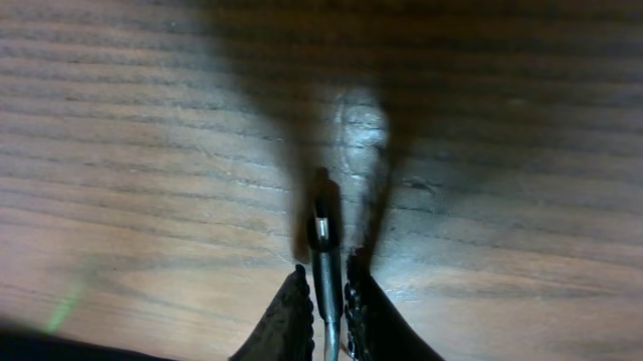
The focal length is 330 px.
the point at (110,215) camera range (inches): 3.6
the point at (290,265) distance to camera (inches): 3.9
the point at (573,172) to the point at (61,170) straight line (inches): 4.3
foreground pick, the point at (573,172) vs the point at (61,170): point at (573,172)
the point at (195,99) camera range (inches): 2.2
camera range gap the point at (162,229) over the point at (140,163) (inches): 0.8
